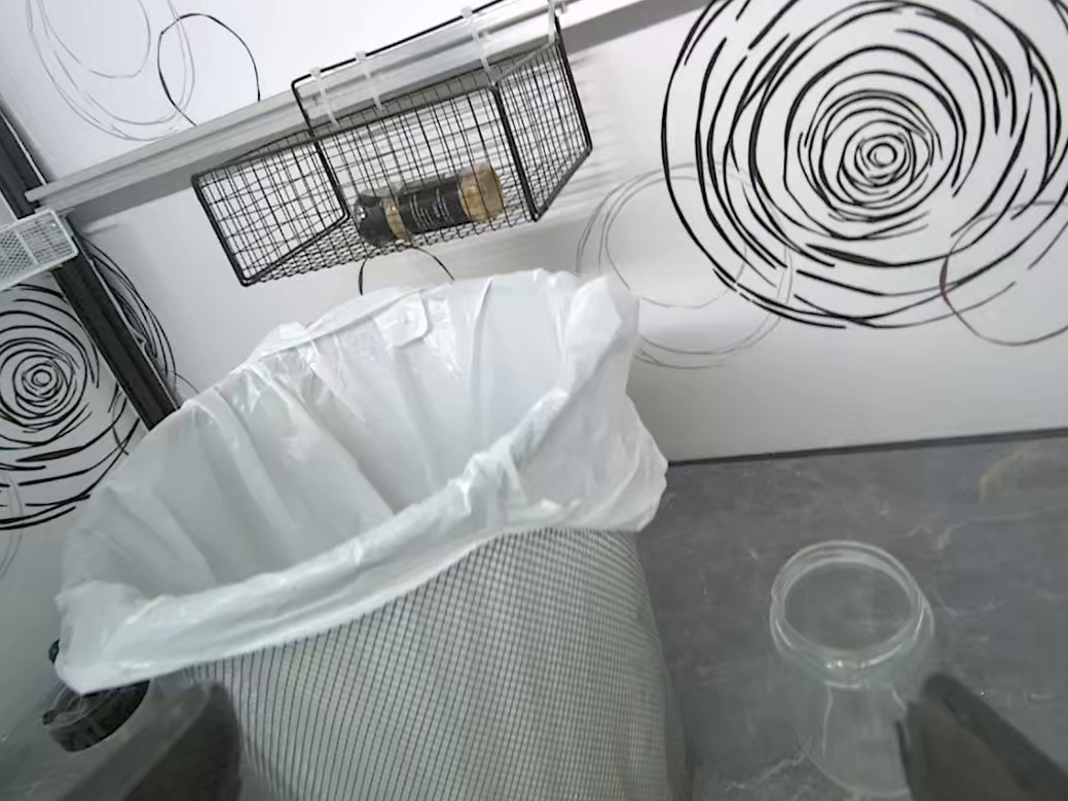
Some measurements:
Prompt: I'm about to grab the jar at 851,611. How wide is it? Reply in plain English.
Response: 7.1 centimetres

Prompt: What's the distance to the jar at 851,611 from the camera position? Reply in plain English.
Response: It's about 40.0 centimetres away.

